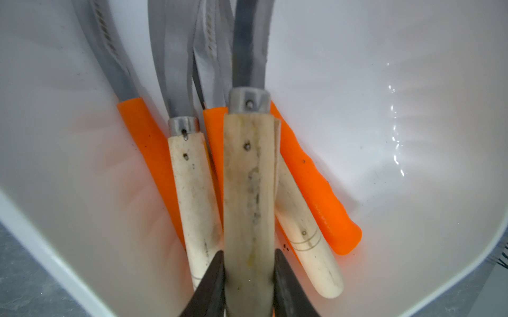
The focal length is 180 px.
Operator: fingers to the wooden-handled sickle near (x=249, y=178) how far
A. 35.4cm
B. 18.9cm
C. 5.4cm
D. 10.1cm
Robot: C
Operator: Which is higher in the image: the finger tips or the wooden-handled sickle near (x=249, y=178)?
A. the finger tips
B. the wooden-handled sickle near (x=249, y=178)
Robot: B
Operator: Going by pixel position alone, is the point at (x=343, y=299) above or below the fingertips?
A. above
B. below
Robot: B
